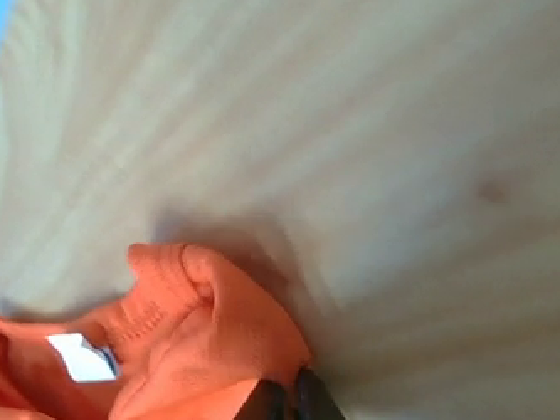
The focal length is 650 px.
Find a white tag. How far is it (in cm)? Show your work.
Pixel: (89, 363)
Endpoints: (71, 333), (100, 380)
Apparent size = √((100 − 71)² + (380 − 333)²) = 55 px
Physical size ≈ 1.7 cm
Depth = focal length × physical size / apparent size = 650 × 1.7 / 55 = 20.1 cm
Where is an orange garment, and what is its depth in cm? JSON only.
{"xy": [197, 333], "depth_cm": 15.1}
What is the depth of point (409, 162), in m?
0.107
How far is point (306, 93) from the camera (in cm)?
11.4
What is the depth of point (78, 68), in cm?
15.6
